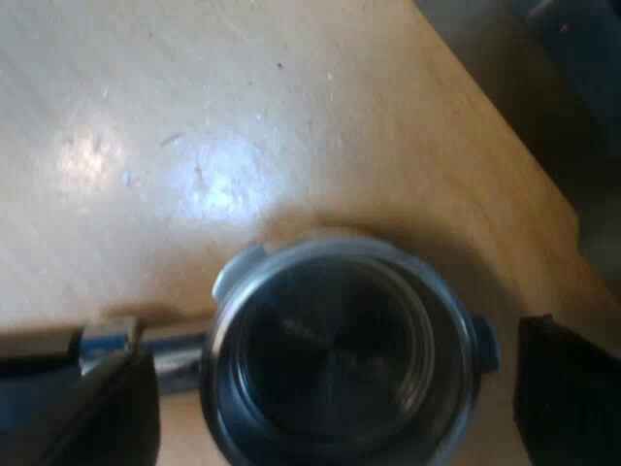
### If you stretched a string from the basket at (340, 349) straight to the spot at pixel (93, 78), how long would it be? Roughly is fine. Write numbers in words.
Nine centimetres.

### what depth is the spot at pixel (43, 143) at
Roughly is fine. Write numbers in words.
Fifteen centimetres.

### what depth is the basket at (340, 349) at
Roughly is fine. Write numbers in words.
Fourteen centimetres.

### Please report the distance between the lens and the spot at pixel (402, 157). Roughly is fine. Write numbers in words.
Sixteen centimetres.

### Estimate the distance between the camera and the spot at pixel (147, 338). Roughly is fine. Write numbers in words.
Fifteen centimetres.

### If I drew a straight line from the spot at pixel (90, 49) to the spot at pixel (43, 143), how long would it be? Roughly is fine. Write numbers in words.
Three centimetres.

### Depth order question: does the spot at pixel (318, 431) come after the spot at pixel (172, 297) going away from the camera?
No.

